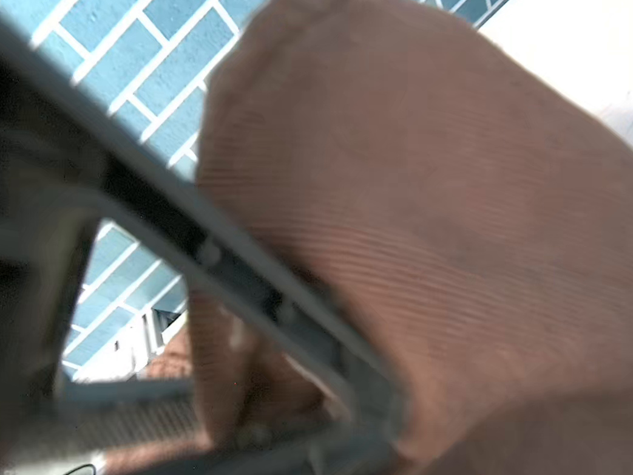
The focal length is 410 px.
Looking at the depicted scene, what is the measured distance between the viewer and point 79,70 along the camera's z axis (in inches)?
15.91

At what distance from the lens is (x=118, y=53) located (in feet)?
1.34

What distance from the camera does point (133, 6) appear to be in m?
0.40

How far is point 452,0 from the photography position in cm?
53.4

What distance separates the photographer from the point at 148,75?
16.98 inches

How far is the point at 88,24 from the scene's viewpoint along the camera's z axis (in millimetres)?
389

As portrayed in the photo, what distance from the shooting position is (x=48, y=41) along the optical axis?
381 mm

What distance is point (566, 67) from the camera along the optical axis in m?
0.43
